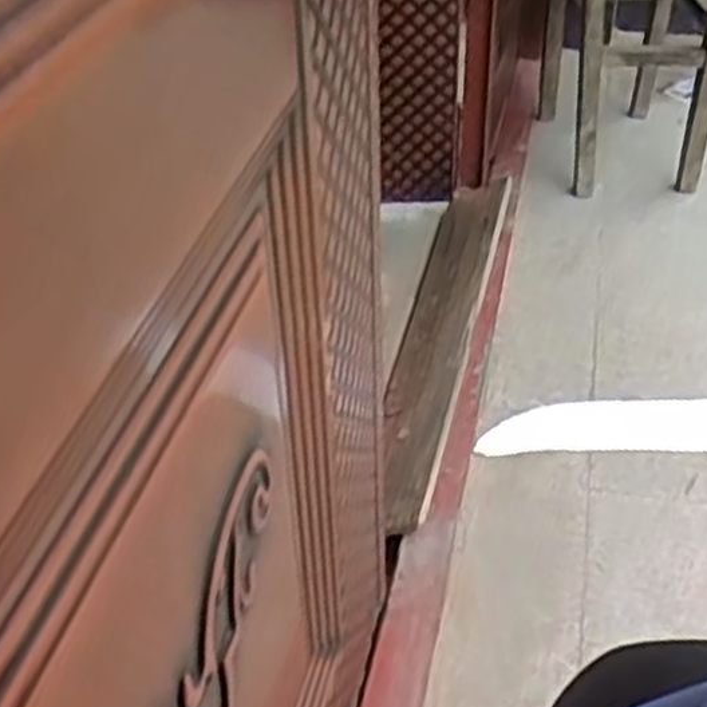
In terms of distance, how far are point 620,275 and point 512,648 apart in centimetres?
65.1

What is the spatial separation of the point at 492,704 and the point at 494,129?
986mm

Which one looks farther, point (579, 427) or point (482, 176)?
point (482, 176)

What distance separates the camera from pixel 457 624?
963mm

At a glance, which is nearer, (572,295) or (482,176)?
(572,295)

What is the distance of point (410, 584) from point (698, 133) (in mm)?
897

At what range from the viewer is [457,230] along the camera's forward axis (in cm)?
149.6

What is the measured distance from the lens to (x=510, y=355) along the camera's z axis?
1278 millimetres

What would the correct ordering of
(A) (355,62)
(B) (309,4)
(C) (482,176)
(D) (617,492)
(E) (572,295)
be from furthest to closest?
(C) (482,176)
(E) (572,295)
(D) (617,492)
(A) (355,62)
(B) (309,4)

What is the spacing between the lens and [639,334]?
4.274 feet

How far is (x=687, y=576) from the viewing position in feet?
3.291

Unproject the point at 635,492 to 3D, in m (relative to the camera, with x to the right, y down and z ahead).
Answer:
(0.316, 0.156, 1.100)

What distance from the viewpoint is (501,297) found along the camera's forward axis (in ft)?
4.465

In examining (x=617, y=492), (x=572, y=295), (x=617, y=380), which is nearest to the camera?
(x=617, y=492)

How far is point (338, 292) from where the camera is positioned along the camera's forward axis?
622mm

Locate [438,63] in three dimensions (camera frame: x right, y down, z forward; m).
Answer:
(0.125, -0.424, 1.457)

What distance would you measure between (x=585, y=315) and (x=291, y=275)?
867mm

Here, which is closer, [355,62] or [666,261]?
[355,62]

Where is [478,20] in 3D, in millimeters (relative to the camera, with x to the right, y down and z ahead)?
(182, -482, 1437)

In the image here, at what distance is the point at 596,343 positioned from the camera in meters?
1.295

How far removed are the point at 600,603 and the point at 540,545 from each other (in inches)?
3.65

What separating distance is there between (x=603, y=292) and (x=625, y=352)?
0.131 m

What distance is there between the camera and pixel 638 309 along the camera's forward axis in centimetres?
135.1
